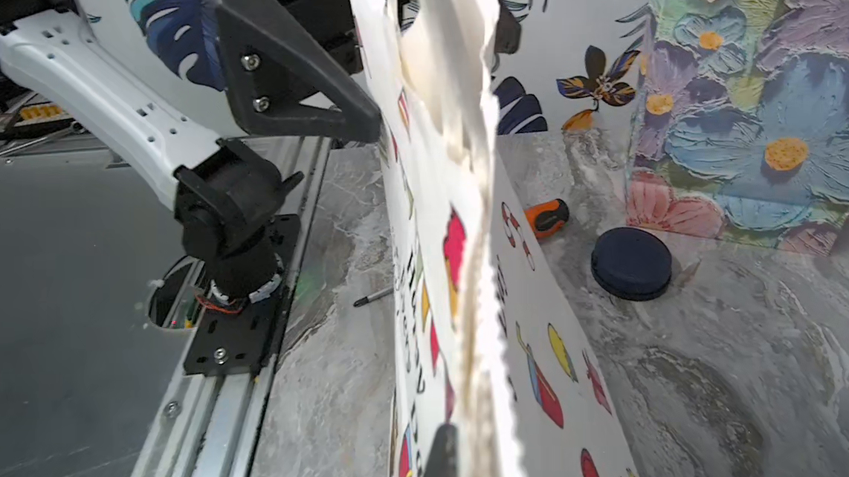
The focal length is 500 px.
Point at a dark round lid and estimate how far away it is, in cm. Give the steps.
Location: (632, 260)
Opposite edges: (591, 254), (670, 272)
Apparent span = sqrt((670 - 591)^2 + (272 - 254)^2) = 81 px
Physical span: about 8.0 cm
Depth = focal length * physical span / apparent span = 500 * 8.0 / 81 = 49.4 cm
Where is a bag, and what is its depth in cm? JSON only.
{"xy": [785, 46], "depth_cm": 44.6}
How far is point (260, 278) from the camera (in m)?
0.503
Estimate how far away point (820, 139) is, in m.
0.475
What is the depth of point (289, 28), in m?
0.201
